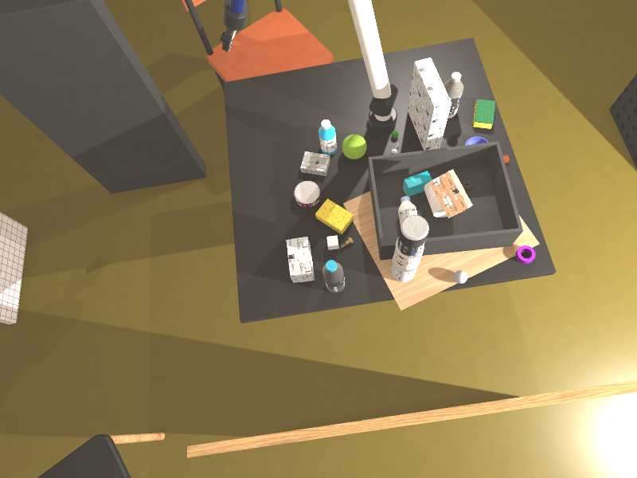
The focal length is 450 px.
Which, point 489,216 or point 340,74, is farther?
point 340,74

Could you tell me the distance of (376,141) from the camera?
1.57 m

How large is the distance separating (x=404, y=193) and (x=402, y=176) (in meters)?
0.06

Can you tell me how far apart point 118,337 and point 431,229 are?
4.895 feet

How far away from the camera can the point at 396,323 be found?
1.96 metres

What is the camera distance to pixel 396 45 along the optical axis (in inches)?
99.69

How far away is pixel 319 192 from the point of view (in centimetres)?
148.6

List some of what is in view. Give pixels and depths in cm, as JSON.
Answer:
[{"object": "sponge", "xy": [334, 217], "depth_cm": 143.8}, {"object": "can", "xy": [412, 235], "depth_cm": 106.6}]

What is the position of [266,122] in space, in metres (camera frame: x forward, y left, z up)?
(1.648, 0.190, 0.424)

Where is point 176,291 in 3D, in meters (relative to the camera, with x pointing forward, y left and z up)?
(2.115, 0.663, -0.243)

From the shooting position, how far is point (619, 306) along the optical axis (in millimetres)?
1896

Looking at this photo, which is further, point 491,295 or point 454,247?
point 491,295

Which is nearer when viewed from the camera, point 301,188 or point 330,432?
point 330,432

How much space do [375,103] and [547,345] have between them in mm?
1226

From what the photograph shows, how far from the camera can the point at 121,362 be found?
2.01 m

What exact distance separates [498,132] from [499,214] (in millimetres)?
309

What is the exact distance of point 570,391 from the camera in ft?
2.71

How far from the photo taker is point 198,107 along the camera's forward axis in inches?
98.58
